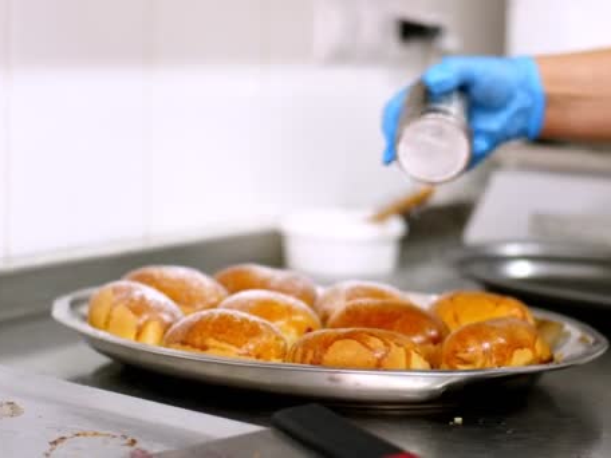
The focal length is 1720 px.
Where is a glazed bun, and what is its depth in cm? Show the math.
Location: (357, 350)
Opposite edges: (291, 347), (429, 363)
Span in pixels = sqrt((429 - 291)^2 + (363 - 347)^2) = 139 px
True span: about 10.2 cm
Depth = focal length * true span / span in pixels = 1720 * 10.2 / 139 = 126.2 cm
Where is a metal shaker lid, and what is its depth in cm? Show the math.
Location: (433, 149)
Opposite edges: (397, 157), (469, 139)
Span in pixels = sqrt((469 - 397)^2 + (157 - 139)^2) = 74 px
True span: about 5.9 cm
Depth = focal length * true span / span in pixels = 1720 * 5.9 / 74 = 137.1 cm
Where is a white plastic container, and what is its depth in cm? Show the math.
Location: (341, 243)
Opposite edges: (283, 239), (398, 247)
Span in pixels = sqrt((398 - 283)^2 + (247 - 239)^2) = 115 px
True span: about 12.6 cm
Depth = focal length * true span / span in pixels = 1720 * 12.6 / 115 = 188.5 cm
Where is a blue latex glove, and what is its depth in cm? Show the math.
Location: (487, 101)
Opposite edges: (383, 113), (543, 93)
Span in pixels = sqrt((543 - 383)^2 + (113 - 93)^2) = 161 px
True span: about 14.8 cm
Depth = focal length * true span / span in pixels = 1720 * 14.8 / 161 = 158.1 cm
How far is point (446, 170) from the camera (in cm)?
137.1
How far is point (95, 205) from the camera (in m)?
1.704
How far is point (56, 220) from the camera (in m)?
1.651
